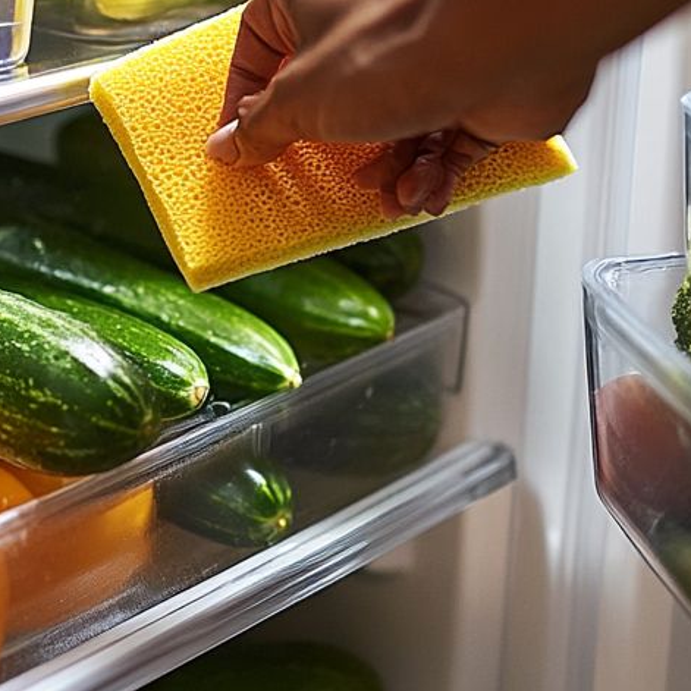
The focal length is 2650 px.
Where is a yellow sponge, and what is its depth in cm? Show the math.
Location: (258, 195)
Endpoints: (110, 131), (567, 173)
Size in the image = √((567 − 110)² + (173 − 131)²) = 459 px
Actual size ≈ 16.6 cm
Depth = focal length × actual size / size in the image = 2650 × 16.6 / 459 = 95.8 cm
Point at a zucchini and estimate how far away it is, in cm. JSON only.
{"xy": [103, 280], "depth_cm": 107.7}
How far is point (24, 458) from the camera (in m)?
0.985
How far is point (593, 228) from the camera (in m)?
1.071
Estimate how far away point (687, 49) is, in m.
1.021
